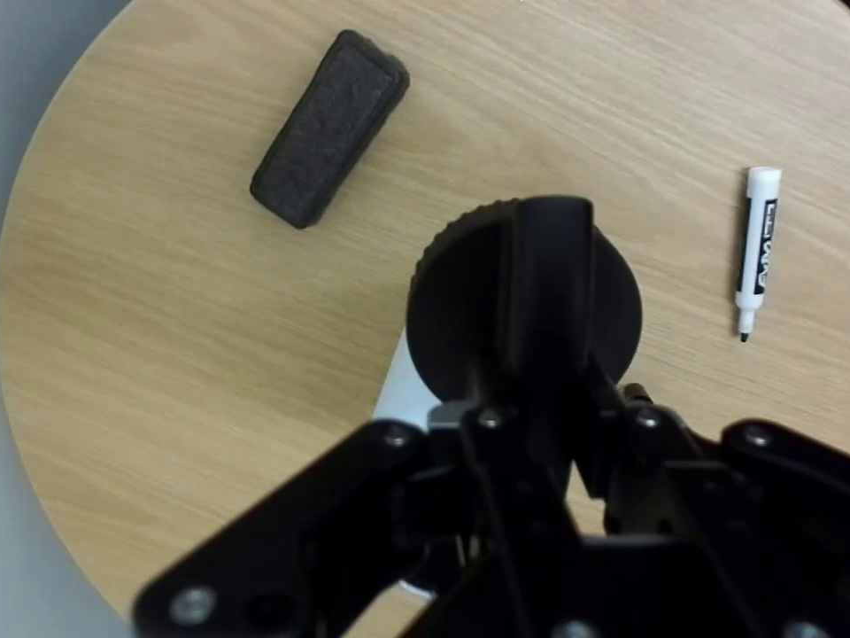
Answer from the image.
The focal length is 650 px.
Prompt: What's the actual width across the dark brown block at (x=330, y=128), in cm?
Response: about 5.1 centimeters

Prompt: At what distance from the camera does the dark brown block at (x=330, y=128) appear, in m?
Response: about 0.415 meters

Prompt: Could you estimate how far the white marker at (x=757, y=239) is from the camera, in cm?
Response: about 42.3 centimeters

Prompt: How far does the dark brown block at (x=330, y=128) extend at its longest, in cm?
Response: about 12.5 centimeters

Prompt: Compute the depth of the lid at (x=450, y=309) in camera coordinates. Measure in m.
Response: about 0.184 meters

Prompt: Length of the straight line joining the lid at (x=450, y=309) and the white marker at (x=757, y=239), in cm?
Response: about 32.5 centimeters

